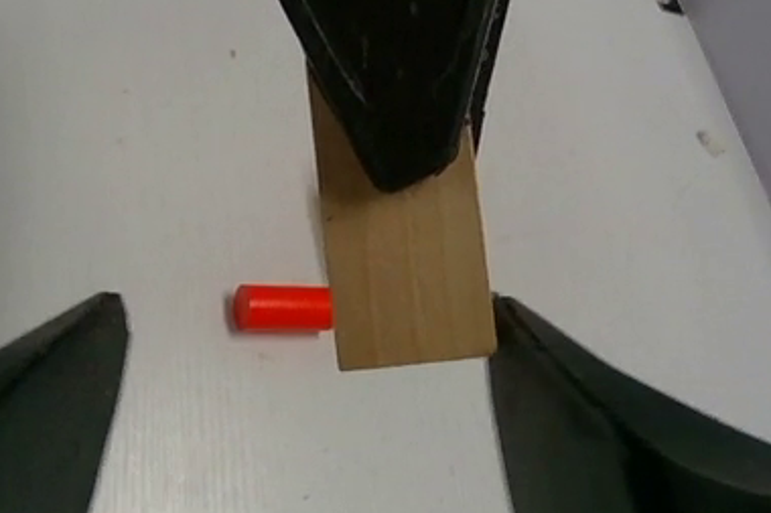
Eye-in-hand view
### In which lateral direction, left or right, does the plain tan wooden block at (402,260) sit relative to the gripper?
right

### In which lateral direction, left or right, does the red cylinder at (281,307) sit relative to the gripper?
left

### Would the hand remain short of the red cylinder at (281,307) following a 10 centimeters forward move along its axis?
yep

